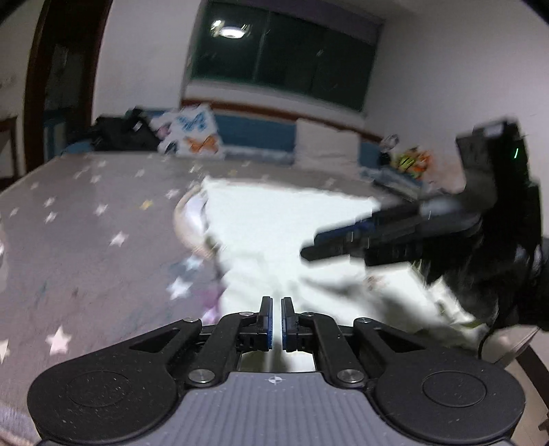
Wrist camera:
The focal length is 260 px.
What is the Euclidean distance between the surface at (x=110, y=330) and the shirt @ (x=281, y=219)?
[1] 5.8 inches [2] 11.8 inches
2
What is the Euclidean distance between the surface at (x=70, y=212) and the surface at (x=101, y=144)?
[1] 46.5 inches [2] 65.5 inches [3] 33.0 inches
1
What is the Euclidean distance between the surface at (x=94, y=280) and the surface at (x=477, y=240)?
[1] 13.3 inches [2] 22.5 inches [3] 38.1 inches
1
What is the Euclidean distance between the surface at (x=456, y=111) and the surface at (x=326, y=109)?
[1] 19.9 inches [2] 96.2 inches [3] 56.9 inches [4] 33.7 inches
3
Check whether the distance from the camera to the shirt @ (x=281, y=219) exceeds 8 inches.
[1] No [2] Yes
2
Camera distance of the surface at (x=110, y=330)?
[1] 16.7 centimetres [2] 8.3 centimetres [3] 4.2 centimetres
1
